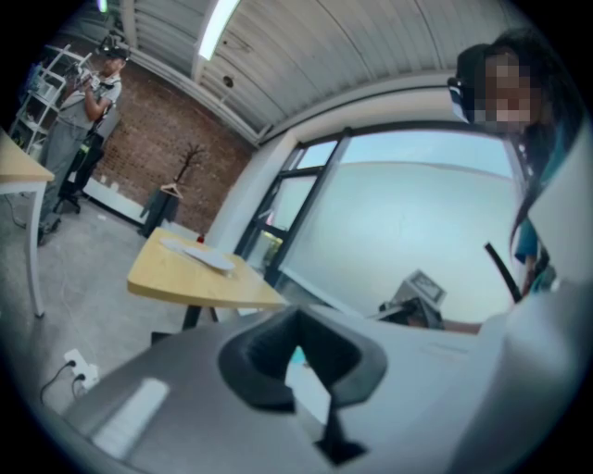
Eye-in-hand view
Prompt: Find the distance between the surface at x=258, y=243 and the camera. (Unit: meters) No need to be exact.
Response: 2.13 m

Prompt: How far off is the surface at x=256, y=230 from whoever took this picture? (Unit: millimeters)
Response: 2061 mm

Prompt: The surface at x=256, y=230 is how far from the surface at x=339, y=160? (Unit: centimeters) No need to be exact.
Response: 149 cm

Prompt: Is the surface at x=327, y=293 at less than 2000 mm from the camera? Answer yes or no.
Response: Yes

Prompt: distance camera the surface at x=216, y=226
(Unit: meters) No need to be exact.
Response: 2.29 m

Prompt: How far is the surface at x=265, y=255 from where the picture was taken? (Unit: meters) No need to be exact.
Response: 2.01 m

